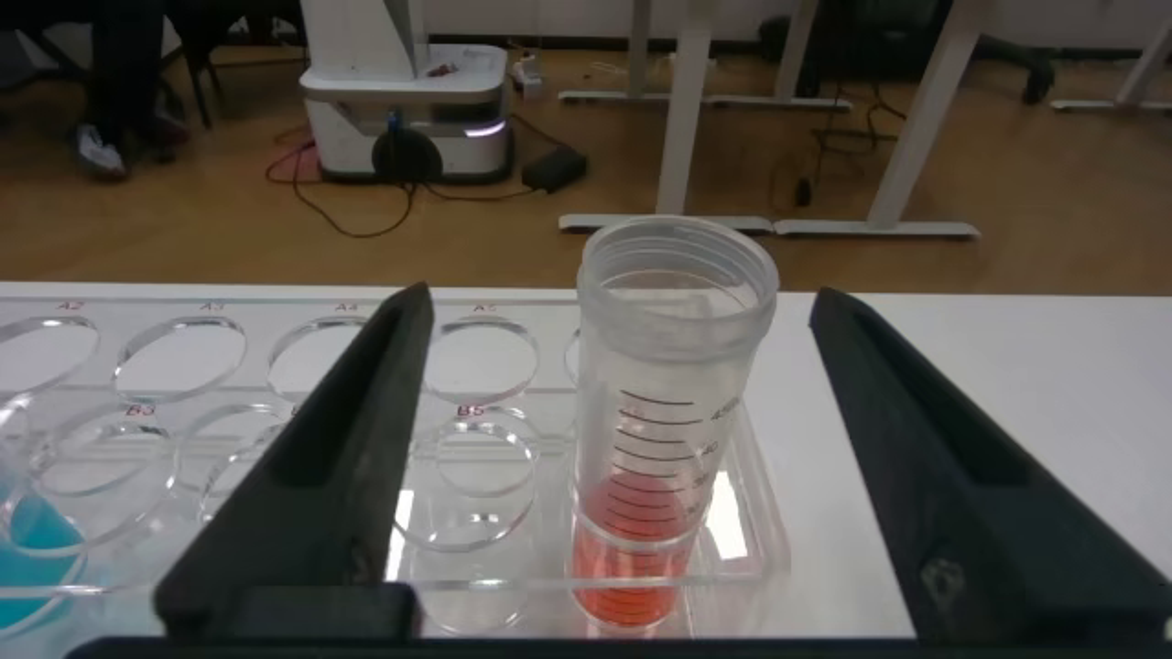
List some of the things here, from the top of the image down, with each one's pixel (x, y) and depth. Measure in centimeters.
1. black office chair: [854, 39], 254.9 cm
2. white mobile robot base: [374, 68], 164.8 cm
3. shoe: [163, 132], 192.7 cm
4. shoe: [99, 158], 173.4 cm
5. black power adapter: [563, 165], 180.4 cm
6. clear plastic tube: [676, 312], 8.6 cm

